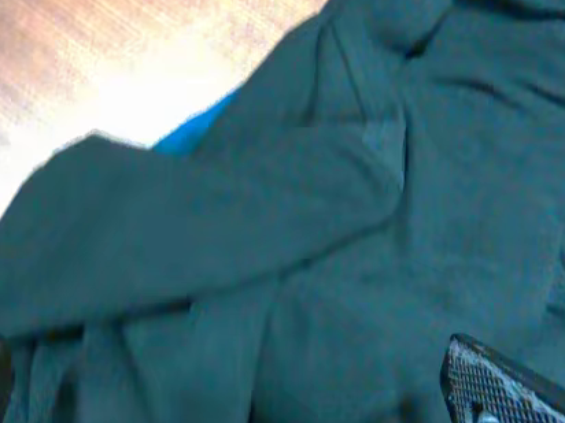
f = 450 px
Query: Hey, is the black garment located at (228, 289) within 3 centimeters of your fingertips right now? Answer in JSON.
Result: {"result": false}
